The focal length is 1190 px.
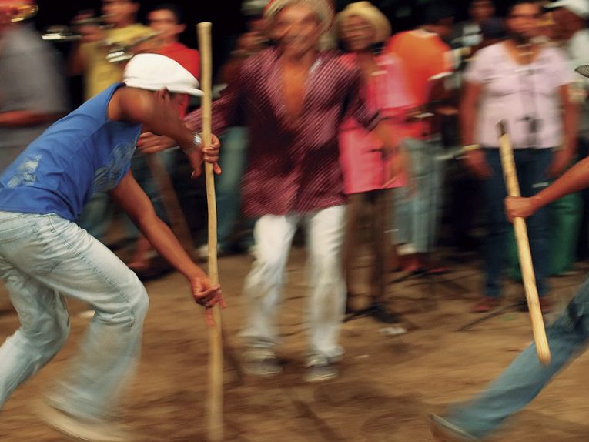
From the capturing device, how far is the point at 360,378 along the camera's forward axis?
653cm

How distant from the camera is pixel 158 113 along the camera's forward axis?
5.08 meters

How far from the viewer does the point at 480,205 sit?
389 inches

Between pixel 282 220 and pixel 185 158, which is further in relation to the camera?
pixel 185 158

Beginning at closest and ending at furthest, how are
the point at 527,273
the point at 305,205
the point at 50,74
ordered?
the point at 527,273, the point at 305,205, the point at 50,74

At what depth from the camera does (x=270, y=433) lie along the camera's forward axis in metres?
5.62

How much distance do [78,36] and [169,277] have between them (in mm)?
1905

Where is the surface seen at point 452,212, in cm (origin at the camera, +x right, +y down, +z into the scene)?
(130, -7, 974)

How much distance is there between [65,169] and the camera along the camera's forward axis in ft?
16.4

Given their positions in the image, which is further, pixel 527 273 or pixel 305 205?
pixel 305 205

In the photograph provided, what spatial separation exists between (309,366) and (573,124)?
2.52 metres

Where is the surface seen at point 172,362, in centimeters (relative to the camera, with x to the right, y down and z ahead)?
(-71, 82, 691)

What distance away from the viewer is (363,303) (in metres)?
8.03

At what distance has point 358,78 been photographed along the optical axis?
6.35 metres

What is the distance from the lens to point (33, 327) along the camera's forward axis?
16.7 feet

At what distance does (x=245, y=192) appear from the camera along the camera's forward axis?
6.44 m

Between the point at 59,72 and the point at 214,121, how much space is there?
6.58 feet

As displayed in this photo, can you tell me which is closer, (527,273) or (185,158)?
(527,273)

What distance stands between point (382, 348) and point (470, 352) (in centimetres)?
53

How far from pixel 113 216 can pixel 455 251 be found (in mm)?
3305

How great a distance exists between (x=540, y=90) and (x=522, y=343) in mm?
1628

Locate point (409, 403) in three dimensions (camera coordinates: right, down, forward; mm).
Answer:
(589, 939, 6071)

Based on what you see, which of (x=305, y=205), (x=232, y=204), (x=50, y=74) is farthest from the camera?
(x=232, y=204)
